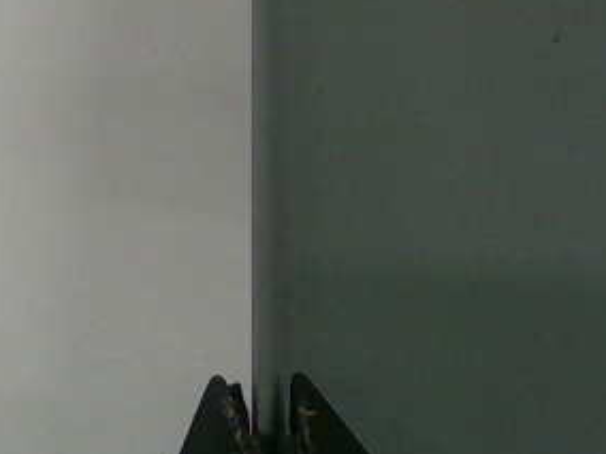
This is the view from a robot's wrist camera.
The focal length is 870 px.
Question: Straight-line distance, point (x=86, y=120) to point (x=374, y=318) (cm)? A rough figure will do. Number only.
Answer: 15

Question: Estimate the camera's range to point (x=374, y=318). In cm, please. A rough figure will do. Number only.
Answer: 12

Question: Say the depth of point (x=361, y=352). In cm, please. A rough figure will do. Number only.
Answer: 12

